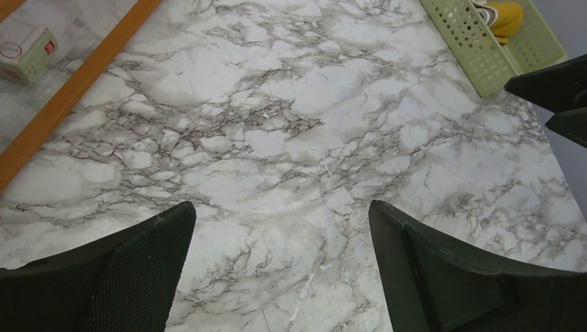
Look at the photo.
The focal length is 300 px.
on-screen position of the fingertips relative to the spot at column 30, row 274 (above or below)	Above
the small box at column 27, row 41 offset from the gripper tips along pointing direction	212 mm
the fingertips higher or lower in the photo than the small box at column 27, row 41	Lower
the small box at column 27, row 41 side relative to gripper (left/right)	Left
